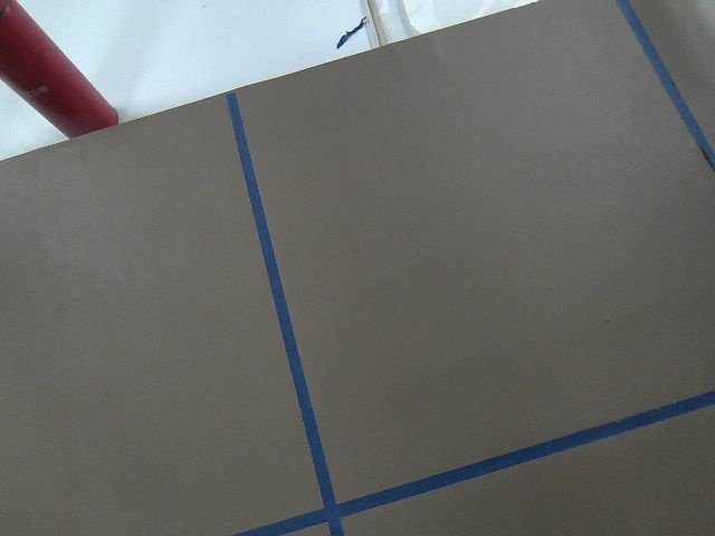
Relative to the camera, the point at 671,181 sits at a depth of 45.6 centimetres.
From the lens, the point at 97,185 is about 50.2 centimetres away.
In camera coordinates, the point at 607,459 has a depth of 39.7 centimetres.
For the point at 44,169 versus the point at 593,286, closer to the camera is the point at 593,286.
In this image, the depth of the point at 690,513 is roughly 38.2 centimetres.
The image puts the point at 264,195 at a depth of 48.5 centimetres.
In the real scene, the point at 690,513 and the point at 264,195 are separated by 43.0 centimetres, point to point.
